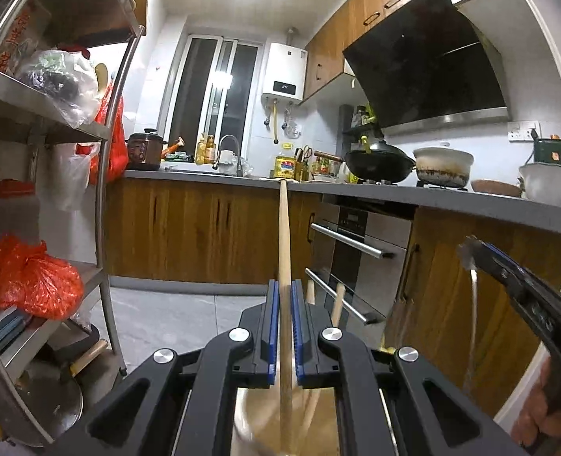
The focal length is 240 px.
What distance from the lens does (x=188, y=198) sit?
1.40 metres

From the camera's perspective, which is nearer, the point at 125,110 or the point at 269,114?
the point at 125,110

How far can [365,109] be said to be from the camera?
4.905ft

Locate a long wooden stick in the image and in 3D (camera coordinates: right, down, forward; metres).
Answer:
[284,247], at (0.003, 0.012, 0.149)

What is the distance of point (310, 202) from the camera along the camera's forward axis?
1.22m

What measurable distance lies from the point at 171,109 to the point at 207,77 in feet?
1.47

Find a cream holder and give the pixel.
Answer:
[286, 436]

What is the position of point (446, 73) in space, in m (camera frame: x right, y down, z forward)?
(0.740, -0.695, 0.723)

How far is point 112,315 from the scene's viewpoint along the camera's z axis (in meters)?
0.65

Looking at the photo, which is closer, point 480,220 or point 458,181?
point 480,220

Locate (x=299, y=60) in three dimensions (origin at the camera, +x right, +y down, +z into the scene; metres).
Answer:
(0.166, -1.499, 1.794)

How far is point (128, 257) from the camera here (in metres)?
1.35

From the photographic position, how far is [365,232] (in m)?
0.77

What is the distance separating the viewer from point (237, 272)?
157.7 cm

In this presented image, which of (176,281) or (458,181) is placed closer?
(458,181)

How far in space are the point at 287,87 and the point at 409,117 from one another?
1125 millimetres

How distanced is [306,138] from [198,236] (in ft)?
4.04

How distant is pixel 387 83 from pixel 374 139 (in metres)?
0.48

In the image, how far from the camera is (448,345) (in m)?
0.40
